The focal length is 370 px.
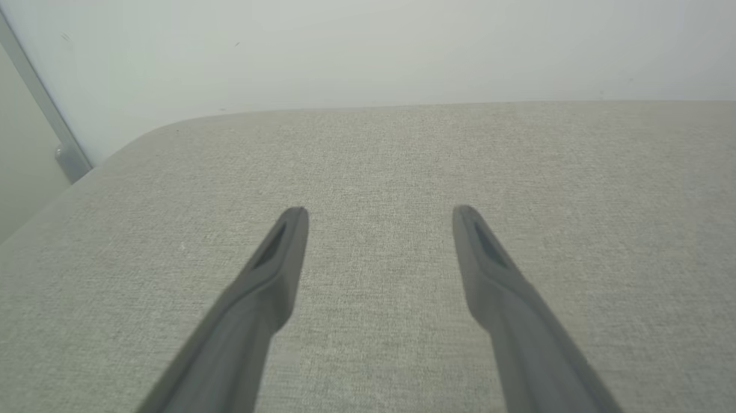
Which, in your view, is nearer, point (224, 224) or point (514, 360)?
point (514, 360)

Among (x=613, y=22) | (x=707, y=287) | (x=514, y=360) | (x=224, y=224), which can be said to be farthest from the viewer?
(x=613, y=22)

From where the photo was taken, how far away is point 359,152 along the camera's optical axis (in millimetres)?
340

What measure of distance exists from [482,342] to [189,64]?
2.134ft

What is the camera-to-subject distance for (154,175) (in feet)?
1.182

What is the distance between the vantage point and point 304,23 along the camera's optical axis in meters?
0.554

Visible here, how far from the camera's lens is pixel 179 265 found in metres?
0.252

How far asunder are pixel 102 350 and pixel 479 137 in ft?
1.056

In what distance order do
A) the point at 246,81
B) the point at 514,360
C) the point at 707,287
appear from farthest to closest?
the point at 246,81 > the point at 707,287 > the point at 514,360

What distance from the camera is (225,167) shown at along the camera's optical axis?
0.350 metres

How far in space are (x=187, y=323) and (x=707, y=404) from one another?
263 mm

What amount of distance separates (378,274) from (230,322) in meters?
0.154

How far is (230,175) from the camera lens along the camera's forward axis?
33.6cm

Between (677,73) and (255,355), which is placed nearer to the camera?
(255,355)

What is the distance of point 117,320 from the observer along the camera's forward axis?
225 mm

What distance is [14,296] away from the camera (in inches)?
10.14

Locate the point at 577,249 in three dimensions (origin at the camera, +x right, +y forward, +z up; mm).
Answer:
(129, 217, -27)

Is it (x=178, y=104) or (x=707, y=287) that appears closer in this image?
(x=707, y=287)

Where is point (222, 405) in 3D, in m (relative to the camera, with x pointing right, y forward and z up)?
(-0.024, 0.063, -0.033)

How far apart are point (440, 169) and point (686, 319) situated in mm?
187

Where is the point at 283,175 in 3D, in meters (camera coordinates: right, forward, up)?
(-0.074, 0.323, 0.027)

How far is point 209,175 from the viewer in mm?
342

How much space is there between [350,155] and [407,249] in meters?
0.135
